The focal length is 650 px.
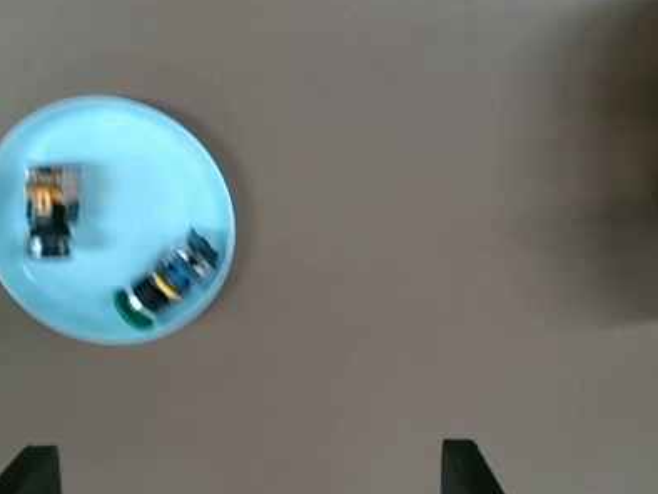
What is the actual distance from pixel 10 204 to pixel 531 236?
0.395 m

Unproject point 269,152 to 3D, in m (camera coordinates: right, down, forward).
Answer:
(-0.044, -0.070, 0.474)

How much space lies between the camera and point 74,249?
19.08 inches

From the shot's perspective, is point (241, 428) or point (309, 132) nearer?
point (309, 132)

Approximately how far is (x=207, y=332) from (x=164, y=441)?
106mm

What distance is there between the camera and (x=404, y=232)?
499 millimetres

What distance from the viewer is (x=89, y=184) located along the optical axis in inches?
18.52

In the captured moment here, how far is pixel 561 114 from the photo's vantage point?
18.86 inches

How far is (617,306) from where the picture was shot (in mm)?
529

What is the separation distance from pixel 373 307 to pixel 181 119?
8.15 inches

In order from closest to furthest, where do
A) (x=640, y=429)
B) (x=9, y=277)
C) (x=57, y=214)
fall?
(x=57, y=214) < (x=9, y=277) < (x=640, y=429)

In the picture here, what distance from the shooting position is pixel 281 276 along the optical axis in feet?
1.651

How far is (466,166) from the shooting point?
486mm

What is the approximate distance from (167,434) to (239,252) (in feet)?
0.560

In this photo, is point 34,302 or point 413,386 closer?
point 34,302

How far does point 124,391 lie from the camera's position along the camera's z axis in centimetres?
52.5

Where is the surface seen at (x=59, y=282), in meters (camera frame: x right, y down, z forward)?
(-0.209, 0.028, 0.492)

